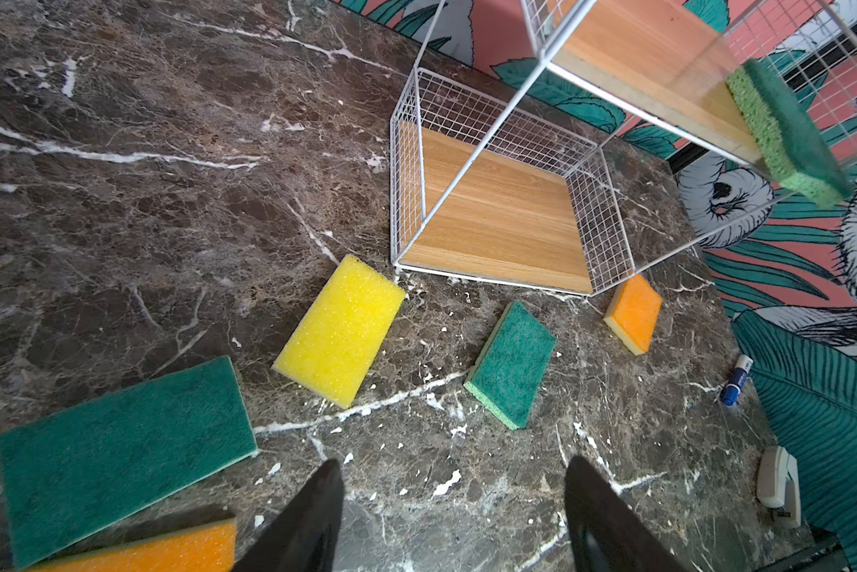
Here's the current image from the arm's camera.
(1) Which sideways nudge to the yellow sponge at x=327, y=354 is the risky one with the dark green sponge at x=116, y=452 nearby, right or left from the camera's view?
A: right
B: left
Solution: B
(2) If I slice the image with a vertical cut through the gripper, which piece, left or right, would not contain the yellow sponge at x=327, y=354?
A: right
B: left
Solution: A
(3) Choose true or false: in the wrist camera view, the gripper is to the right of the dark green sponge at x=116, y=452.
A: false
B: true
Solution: B
